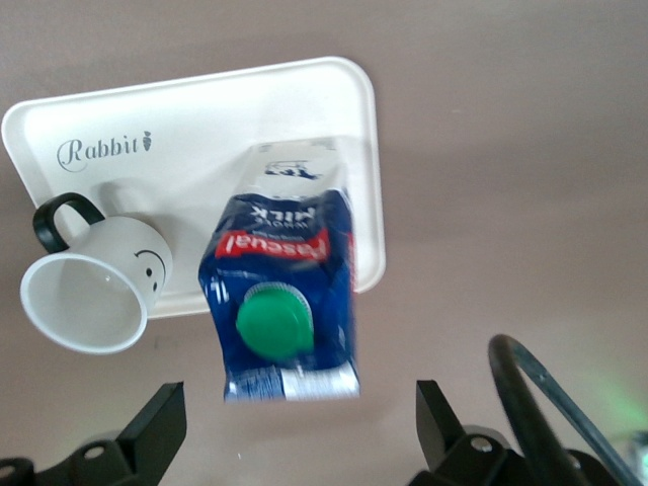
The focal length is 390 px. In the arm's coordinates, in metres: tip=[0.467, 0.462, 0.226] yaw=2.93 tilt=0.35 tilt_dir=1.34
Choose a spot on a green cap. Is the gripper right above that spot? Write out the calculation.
Green cap: pixel (275, 318)
Where the gripper would land: (303, 349)
Error right in the picture ≈ -0.012 m
Error up in the picture ≈ 0.016 m
Picture right, in the arm's axes = (cos(yaw), sin(yaw)) = (cos(2.93), sin(2.93)) = (-0.978, 0.210)
Picture up, in the arm's axes = (-sin(yaw), cos(yaw)) = (-0.210, -0.978)
Move = error right × picture right + error up × picture up = -0.012 × (-0.978, 0.210) + 0.016 × (-0.210, -0.978) = (0.008, -0.018) m
Target = tip + move = (0.467, 0.462) + (0.008, -0.018) = (0.475, 0.444) m
Distance to move = √(0.008² + (-0.018)²) = 0.01970 m
Lined up (within 0.02 m)? 0.01970 < 0.02, so yes
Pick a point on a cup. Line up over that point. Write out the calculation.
Cup: pixel (88, 294)
Where the gripper would land: (303, 349)
Error right in the picture ≈ -0.206 m
Error up in the picture ≈ -0.072 m (measured in the arm's xy plane; from this camera angle, the point appears above the landing spot)
Picture right, in the arm's axes = (cos(yaw), sin(yaw)) = (cos(2.93), sin(2.93)) = (-0.978, 0.210)
Picture up, in the arm's axes = (-sin(yaw), cos(yaw)) = (-0.210, -0.978)
Move = error right × picture right + error up × picture up = -0.206 × (-0.978, 0.210) + (-0.072) × (-0.210, -0.978) = (0.217, 0.027) m
Target = tip + move = (0.467, 0.462) + (0.217, 0.027) = (0.684, 0.489) m
Distance to move = √(0.217² + 0.027²) = 0.219 m
Already lined up (within 0.02 m)? 0.219 ≥ 0.02, so no
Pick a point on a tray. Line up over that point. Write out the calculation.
Tray: pixel (154, 151)
Where the gripper would land: (303, 349)
Error right in the picture ≈ -0.136 m
Error up in the picture ≈ 0.047 m
Picture right, in the arm's axes = (cos(yaw), sin(yaw)) = (cos(2.93), sin(2.93)) = (-0.978, 0.210)
Picture up, in the arm's axes = (-sin(yaw), cos(yaw)) = (-0.210, -0.978)
Move = error right × picture right + error up × picture up = -0.136 × (-0.978, 0.210) + 0.047 × (-0.210, -0.978) = (0.123, -0.075) m
Target = tip + move = (0.467, 0.462) + (0.123, -0.075) = (0.590, 0.387) m
Distance to move = √(0.123² + (-0.075)²) = 0.144 m
Already lined up (within 0.02 m)? 0.144 ≥ 0.02, so no
